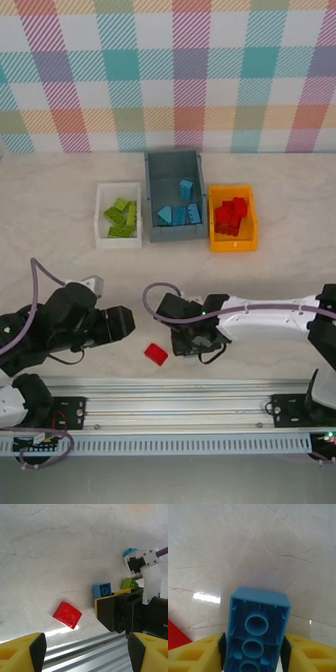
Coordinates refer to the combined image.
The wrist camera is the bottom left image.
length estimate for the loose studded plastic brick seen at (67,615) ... 44 mm
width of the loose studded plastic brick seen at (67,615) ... 31 mm
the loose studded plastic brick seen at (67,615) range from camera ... 233 mm
